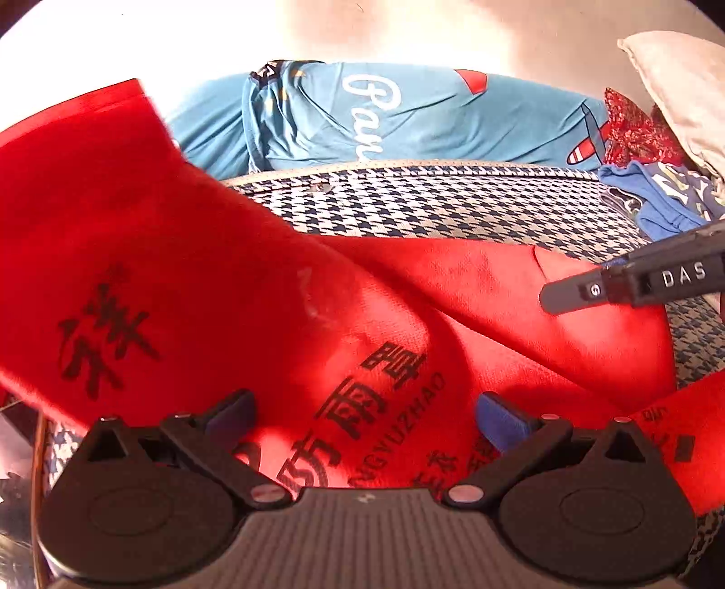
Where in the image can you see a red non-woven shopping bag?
(272, 295)

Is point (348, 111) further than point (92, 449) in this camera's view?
Yes

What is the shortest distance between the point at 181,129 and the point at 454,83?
41.8 centimetres

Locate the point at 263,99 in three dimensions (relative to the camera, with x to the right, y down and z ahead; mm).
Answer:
(-136, -289, 367)

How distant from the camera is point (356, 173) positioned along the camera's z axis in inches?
16.81

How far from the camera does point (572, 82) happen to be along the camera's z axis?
1.719 feet

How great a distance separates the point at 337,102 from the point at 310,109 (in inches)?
1.56

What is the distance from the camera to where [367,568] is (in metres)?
0.042

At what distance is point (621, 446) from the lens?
0.229 ft

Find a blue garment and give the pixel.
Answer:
(657, 200)

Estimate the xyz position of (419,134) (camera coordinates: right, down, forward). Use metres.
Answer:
(0.080, -0.275, 0.453)

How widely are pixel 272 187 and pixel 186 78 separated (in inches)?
8.70

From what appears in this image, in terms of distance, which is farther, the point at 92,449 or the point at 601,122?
the point at 601,122

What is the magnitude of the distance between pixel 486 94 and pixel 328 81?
26.7cm

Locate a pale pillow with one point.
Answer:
(680, 82)

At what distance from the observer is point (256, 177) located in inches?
15.46

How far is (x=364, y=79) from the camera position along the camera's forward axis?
401 millimetres

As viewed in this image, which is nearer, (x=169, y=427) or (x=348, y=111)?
(x=169, y=427)

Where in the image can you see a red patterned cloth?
(635, 132)

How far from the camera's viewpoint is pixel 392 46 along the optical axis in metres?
0.432

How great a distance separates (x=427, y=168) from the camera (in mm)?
464
